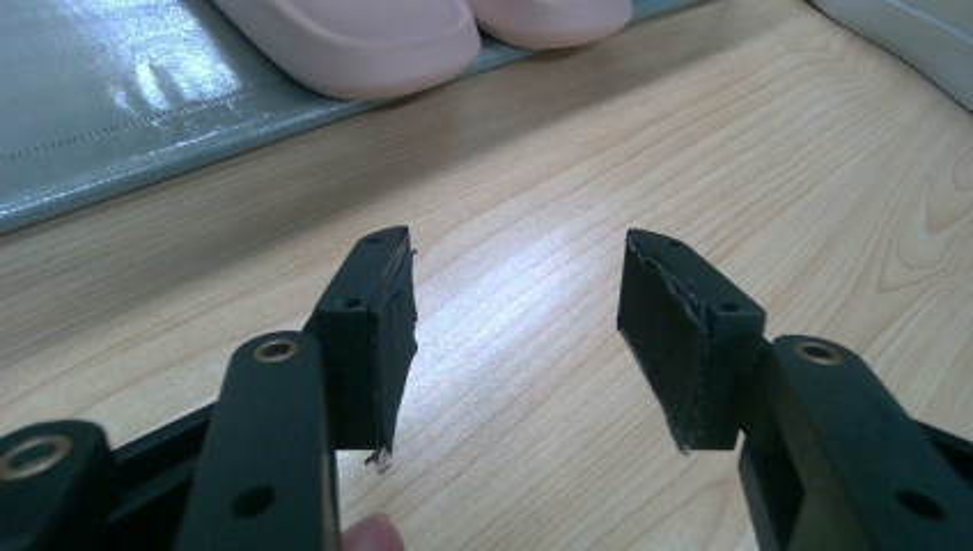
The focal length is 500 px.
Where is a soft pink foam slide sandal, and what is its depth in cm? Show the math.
Location: (363, 49)
Opposite edges: (260, 49), (478, 49)
Span in the image = 478 - 260 = 218 px
Actual span ≈ 8.9 cm
Distance from the camera = focal length × actual span / span in the image = 500 × 8.9 / 218 = 20.4 cm
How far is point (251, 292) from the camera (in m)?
0.164
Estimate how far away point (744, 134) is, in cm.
27.7
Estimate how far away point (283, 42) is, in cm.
19.2
